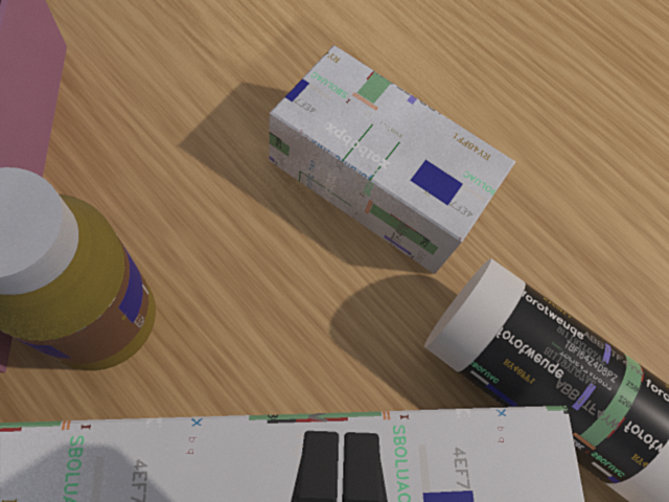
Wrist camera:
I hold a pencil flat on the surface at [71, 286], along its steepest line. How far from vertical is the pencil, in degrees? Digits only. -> 26
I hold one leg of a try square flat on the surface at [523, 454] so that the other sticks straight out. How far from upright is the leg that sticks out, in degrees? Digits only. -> 0
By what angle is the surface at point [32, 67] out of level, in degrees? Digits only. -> 90
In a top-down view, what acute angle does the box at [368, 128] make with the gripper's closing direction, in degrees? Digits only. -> 33
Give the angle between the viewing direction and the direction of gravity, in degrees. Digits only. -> 22
